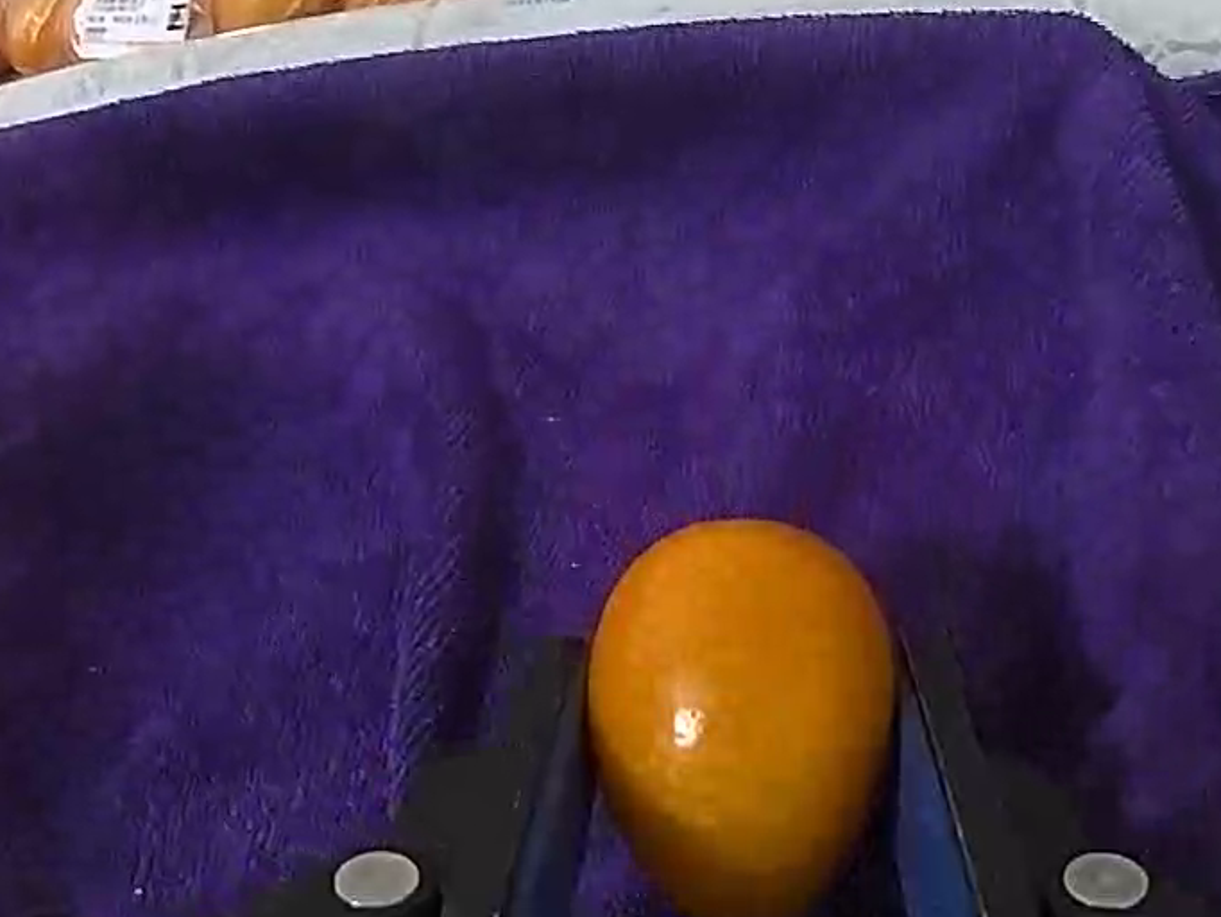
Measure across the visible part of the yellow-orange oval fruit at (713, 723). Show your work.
Physical span: about 2.9 cm
Endpoints: (588, 723), (890, 723)
Span in the image = 890 - 588 = 302 px
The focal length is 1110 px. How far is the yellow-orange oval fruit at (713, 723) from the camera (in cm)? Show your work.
Depth = focal length * physical span / span in the image = 1110 * 2.9 / 302 = 10.7 cm
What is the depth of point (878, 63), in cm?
17.1
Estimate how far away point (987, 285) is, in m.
0.153
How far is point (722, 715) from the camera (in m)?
0.097
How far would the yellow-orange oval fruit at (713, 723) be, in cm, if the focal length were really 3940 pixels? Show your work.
Depth = focal length * physical span / span in the image = 3940 * 2.9 / 302 = 37.8 cm
